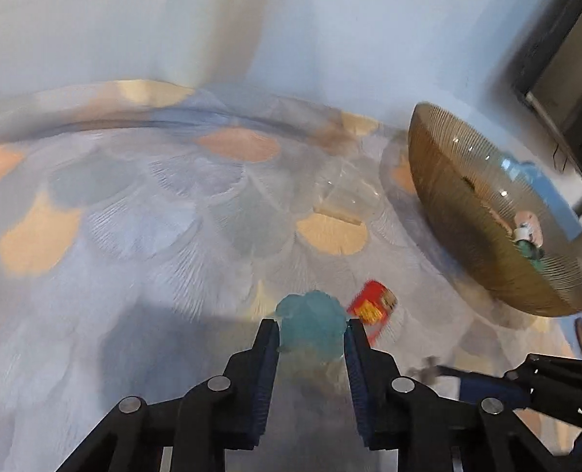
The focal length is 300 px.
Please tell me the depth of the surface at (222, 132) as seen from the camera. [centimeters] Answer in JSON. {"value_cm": 19.5}
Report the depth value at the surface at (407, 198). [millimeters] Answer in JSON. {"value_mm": 265}
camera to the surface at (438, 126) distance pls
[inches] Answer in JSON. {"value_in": 10.9}
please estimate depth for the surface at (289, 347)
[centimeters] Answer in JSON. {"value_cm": 13.2}
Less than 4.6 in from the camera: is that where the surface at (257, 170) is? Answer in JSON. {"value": false}
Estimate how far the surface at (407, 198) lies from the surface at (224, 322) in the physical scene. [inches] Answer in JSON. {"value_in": 8.1}
